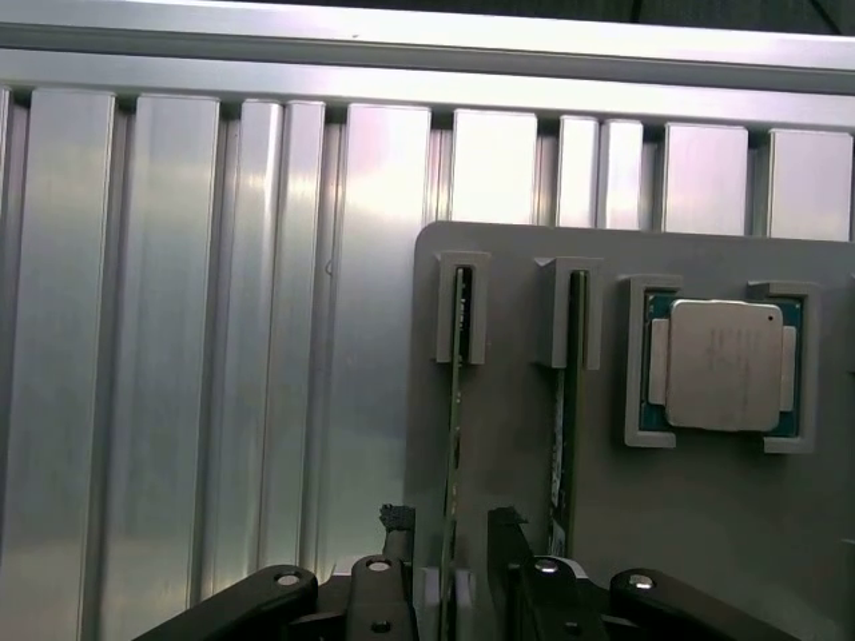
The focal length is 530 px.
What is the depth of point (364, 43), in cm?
19.5
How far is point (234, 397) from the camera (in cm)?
19.1
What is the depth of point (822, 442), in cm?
18.6
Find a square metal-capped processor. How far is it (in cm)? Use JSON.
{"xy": [726, 359], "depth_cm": 17.3}
